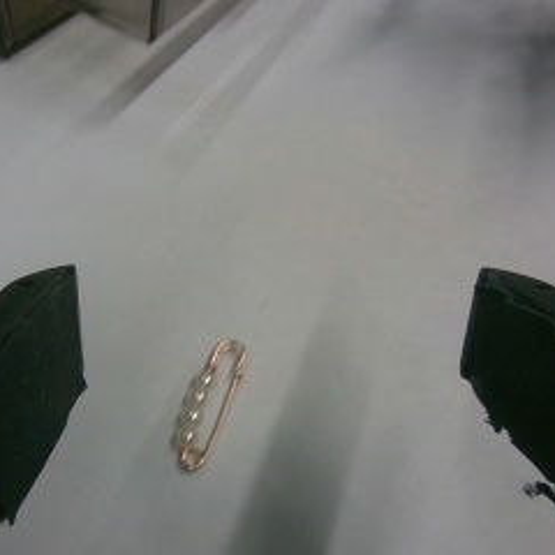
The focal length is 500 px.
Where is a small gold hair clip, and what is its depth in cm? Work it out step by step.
Position in the image: (195, 456)
Edge pixels: (182, 466), (232, 342)
Span in pixels = sqrt((232 - 182)^2 + (466 - 342)^2) = 134 px
Actual span ≈ 3.8 cm
Distance from the camera = focal length * actual span / span in pixels = 500 * 3.8 / 134 = 14.2 cm
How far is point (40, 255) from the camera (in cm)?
16.1
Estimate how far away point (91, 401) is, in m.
0.135
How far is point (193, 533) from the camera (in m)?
0.119
